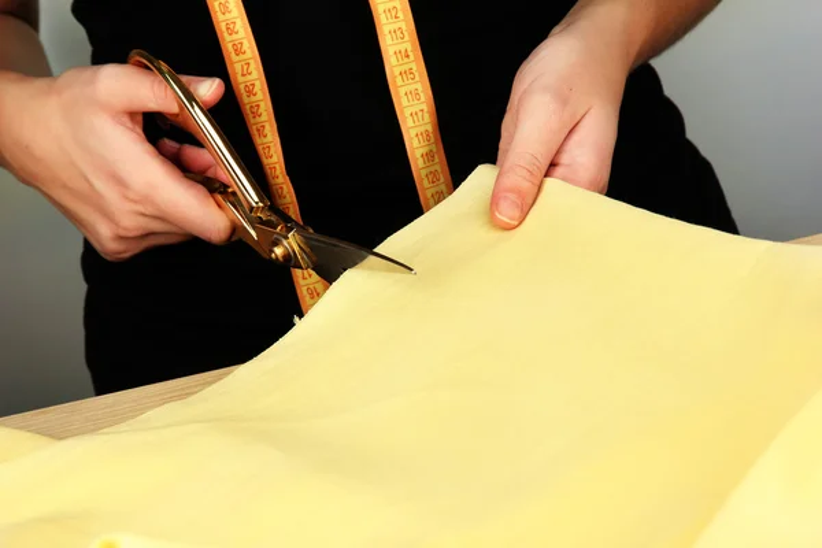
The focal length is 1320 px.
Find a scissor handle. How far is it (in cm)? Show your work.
Location: (207, 133)
Endpoints: (141, 50), (265, 208)
Size in pixels = √((265 - 141)² + (208 - 50)²) = 201 px
Physical size ≈ 9.2 cm
Distance = focal length · physical size / size in pixels = 1320 · 9.2 / 201 = 60.4 cm
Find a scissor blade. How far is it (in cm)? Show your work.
Location: (347, 256)
Endpoints: (300, 237), (415, 273)
Size in pixels = √((415 - 300)² + (273 - 237)²) = 121 px
Physical size ≈ 5.3 cm
Distance = focal length · physical size / size in pixels = 1320 · 5.3 / 121 = 57.8 cm
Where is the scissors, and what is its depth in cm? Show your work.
Location: (255, 203)
Endpoints: (129, 60), (337, 277)
Size in pixels = √((337 - 129)² + (277 - 60)²) = 301 px
Physical size ≈ 13.7 cm
Distance = focal length · physical size / size in pixels = 1320 · 13.7 / 301 = 60.1 cm
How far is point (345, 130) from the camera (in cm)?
73.6
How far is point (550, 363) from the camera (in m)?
0.518
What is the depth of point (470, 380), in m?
0.517
